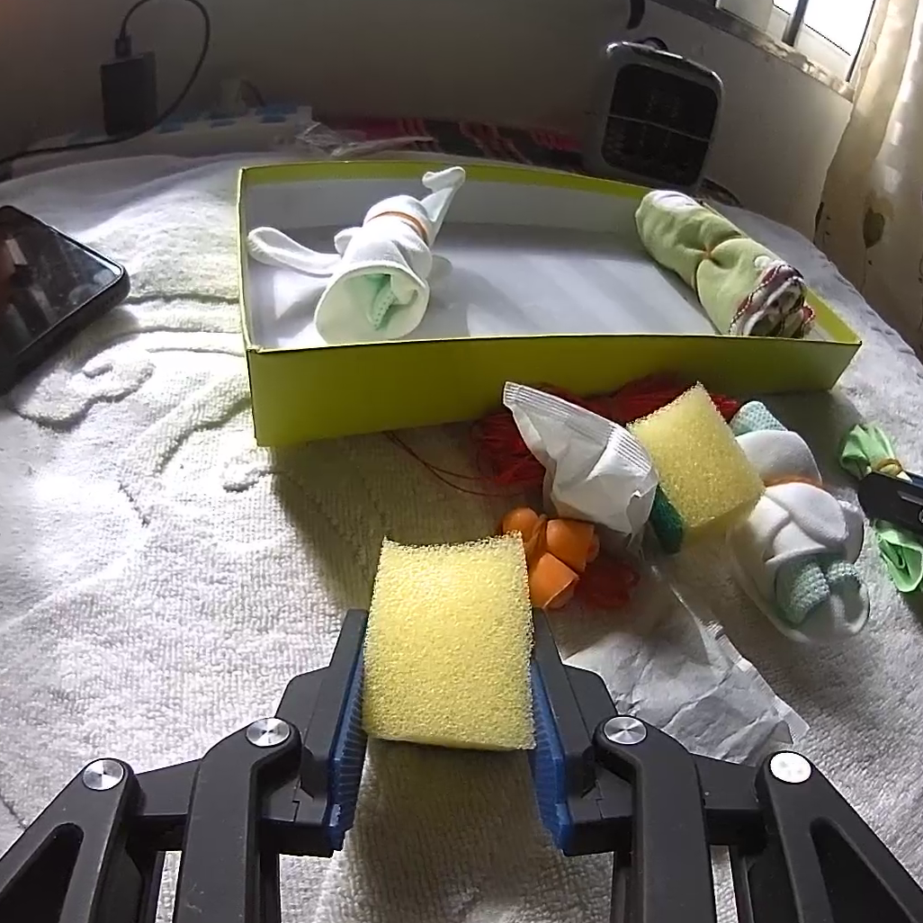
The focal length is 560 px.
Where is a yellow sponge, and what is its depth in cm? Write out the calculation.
Pixel: (449, 624)
Endpoints: (365, 643), (532, 641)
Size in pixels = sqrt((532 - 365)^2 + (643 - 641)^2) = 167 px
Real size: about 3.2 cm
Distance = focal length * real size / size in pixels = 560 * 3.2 / 167 = 10.7 cm
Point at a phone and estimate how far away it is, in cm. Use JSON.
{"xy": [14, 287], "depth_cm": 17.8}
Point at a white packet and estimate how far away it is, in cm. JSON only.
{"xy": [599, 470], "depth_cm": 12.2}
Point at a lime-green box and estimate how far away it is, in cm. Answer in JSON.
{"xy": [554, 295], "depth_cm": 23.0}
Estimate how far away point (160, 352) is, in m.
0.181
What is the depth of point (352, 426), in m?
0.158
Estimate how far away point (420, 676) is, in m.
0.099
